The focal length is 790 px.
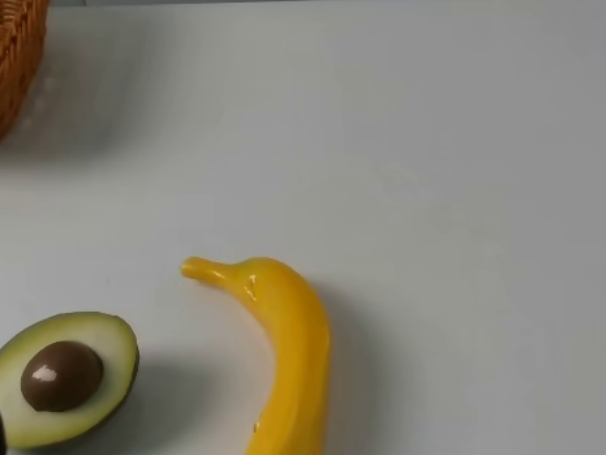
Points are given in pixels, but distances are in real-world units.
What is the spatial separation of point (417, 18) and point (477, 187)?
209 millimetres

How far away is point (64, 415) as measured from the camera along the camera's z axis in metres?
0.38

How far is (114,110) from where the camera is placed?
598mm

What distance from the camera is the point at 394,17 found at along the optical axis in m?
0.68

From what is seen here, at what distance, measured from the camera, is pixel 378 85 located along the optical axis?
60.8 centimetres

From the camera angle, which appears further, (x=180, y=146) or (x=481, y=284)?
(x=180, y=146)

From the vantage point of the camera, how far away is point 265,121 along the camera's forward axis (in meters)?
0.58

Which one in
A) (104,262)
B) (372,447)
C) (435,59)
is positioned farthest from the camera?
(435,59)

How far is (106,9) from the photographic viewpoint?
69.6 cm

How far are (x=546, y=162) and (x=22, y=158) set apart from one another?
364 mm

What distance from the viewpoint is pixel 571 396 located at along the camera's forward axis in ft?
1.38

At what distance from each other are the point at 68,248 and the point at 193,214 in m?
0.08

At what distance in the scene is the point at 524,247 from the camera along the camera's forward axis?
1.605ft

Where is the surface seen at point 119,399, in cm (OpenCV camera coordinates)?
(-9.0, 8.4, 38.8)

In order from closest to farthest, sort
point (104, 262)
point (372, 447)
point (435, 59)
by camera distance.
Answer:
point (372, 447)
point (104, 262)
point (435, 59)

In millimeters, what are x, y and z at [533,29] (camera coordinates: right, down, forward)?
(187, -161, 653)

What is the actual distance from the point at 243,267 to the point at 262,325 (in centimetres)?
3.6

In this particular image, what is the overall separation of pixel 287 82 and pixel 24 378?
0.32 metres

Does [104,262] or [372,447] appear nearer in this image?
[372,447]

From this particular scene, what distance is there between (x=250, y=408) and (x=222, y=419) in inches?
0.62

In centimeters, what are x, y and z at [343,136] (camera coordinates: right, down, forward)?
(2.9, -6.5, 56.7)

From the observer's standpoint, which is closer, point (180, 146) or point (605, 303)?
point (605, 303)

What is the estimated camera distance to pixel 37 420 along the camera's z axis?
0.38m
